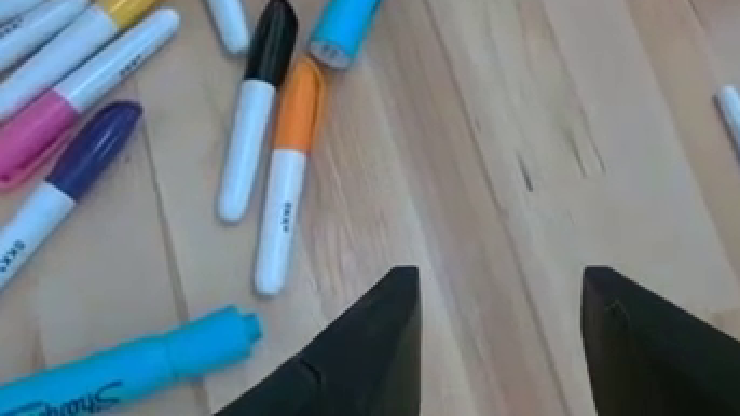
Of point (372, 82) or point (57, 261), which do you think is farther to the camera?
point (372, 82)

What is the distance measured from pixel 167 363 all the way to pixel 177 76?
0.103 m

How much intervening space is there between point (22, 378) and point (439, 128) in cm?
16.6

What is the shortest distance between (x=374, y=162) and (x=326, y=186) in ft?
0.069

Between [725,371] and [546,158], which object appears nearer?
[725,371]

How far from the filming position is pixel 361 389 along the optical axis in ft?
0.225

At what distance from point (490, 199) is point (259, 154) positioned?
9.1cm

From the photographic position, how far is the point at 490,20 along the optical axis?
11.73 inches

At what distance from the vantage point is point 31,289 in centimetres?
23.3

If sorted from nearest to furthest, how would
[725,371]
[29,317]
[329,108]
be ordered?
[725,371] → [29,317] → [329,108]

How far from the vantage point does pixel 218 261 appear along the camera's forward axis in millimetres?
247

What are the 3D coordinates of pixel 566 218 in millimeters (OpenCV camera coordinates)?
(81, 4, 281)

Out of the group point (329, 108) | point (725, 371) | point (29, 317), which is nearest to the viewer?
point (725, 371)

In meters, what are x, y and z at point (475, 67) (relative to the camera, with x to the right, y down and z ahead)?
(0.045, -0.059, 0.290)

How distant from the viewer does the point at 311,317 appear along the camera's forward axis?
0.249 meters

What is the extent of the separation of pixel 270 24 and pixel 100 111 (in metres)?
0.067

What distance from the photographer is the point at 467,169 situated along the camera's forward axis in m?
0.277

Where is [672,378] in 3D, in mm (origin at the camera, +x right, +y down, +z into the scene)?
(32, 18, 71)

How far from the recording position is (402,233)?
26.4 centimetres

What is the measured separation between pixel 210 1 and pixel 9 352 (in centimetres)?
13.7

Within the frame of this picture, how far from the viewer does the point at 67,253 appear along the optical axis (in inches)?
9.35

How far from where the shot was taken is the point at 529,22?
30.2 centimetres

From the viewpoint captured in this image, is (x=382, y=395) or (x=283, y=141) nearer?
(x=382, y=395)
